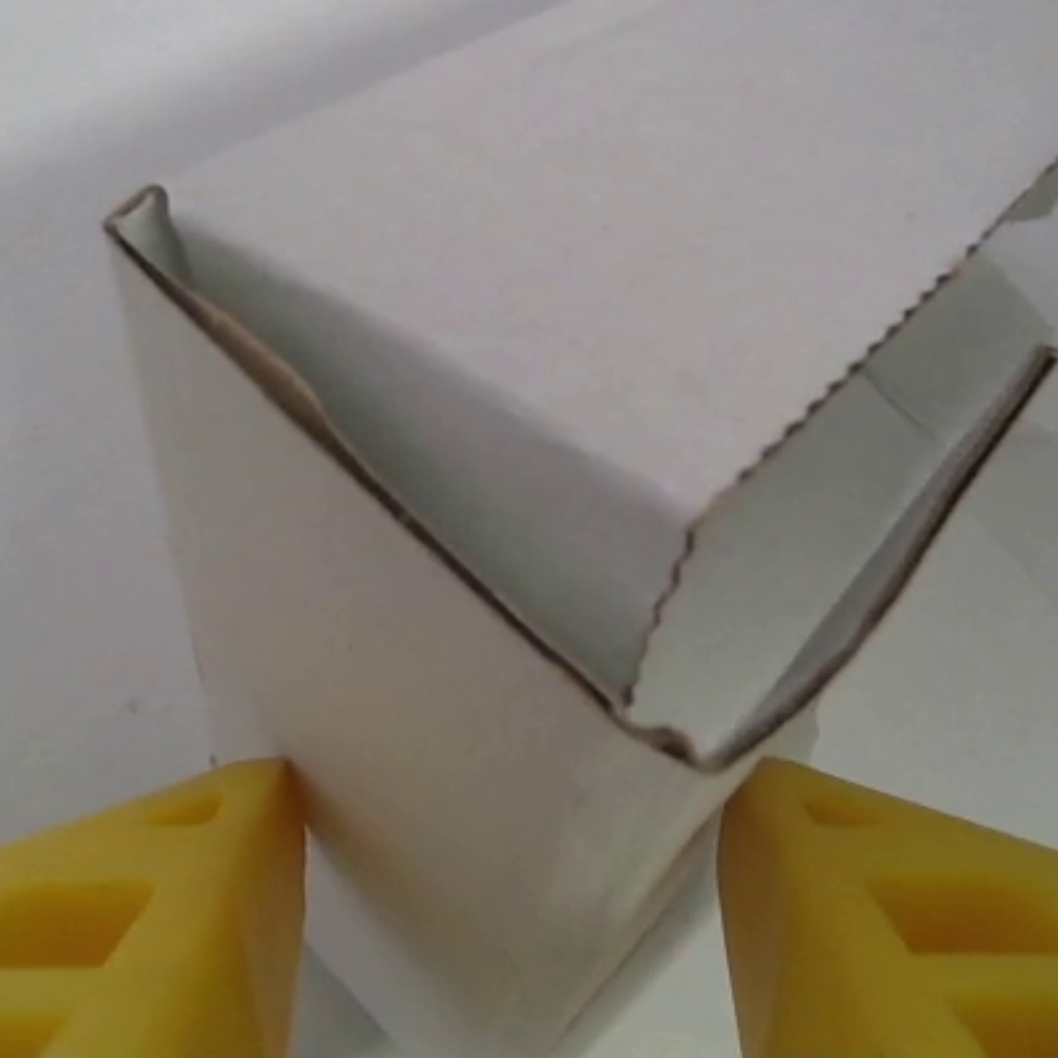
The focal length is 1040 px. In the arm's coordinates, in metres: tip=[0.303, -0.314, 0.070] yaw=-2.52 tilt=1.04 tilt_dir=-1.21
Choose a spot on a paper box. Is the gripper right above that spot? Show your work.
Paper box: pixel (552, 473)
Spot straight below the gripper: (333, 885)
Gap right in the picture ≈ -0.018 m (measured parallel to the ground, though from here the point appears right of the landing spot)
Gap up in the picture ≈ 0.007 m
Picture right, in the arm's axes = (cos(yaw), sin(yaw)) = (cos(-2.52), sin(-2.52)) = (-0.813, -0.582)
Picture up, in the arm's axes = (-sin(yaw), cos(yaw)) = (0.582, -0.813)
Move = gap right × picture right + gap up × picture up = -0.018 × (-0.813, -0.582) + 0.007 × (0.582, -0.813) = (0.019, 0.005) m
New position = tip + move = (0.303, -0.314) + (0.019, 0.005) = (0.322, -0.309) m
Distance to move = √(0.019² + 0.005²) = 0.01965 m
Lined up (within 0.02 m)? 0.01965 < 0.02, so yes
